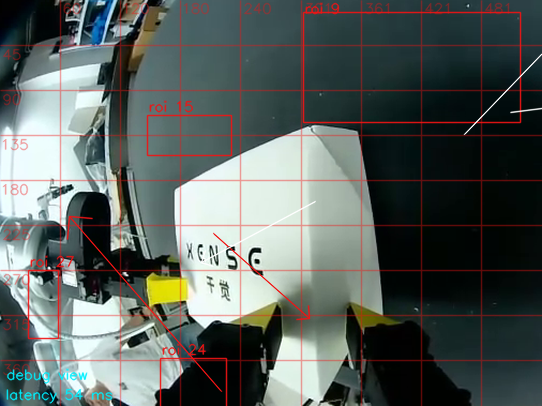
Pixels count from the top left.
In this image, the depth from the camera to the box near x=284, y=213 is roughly 4 in.
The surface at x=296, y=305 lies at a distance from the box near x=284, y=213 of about 2 in.
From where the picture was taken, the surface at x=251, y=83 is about 7 in away.
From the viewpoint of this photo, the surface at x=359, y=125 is 5 in away.
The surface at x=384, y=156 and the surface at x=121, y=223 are 59 in apart.
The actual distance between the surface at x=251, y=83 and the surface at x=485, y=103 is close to 7 in.
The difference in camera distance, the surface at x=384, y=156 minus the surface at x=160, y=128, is -11 in.
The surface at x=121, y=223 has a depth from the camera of 48 in.
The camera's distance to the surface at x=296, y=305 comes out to 4 in.
